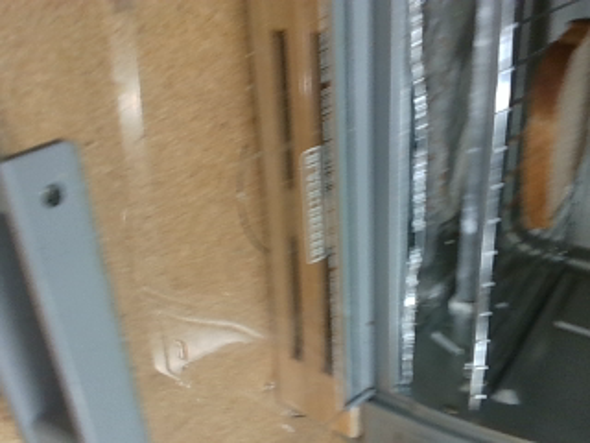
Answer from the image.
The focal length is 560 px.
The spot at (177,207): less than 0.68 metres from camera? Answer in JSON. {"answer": true}
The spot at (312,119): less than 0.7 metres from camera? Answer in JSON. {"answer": true}
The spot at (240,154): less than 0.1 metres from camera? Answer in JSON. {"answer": false}
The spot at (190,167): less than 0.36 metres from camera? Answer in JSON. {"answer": true}
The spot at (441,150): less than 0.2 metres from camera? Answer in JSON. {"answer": false}
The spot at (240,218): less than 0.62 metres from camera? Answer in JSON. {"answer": true}
